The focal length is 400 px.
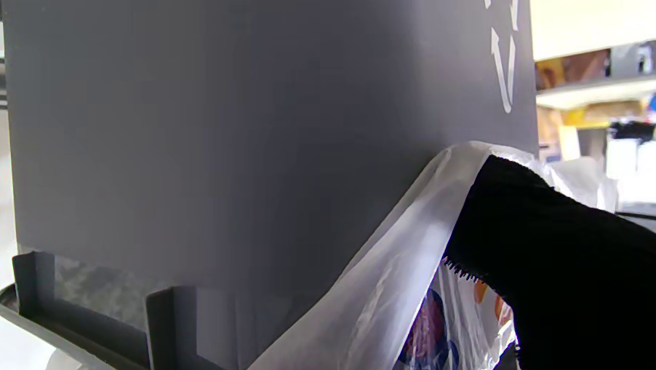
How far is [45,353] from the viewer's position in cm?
32.1

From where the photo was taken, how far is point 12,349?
307 millimetres

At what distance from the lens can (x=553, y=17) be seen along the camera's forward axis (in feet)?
2.201

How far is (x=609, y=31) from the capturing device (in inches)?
28.23

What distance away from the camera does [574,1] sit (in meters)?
0.617

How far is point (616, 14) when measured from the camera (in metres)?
0.653

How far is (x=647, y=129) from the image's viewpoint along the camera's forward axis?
1937mm

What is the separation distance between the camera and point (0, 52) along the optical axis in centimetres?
33.4
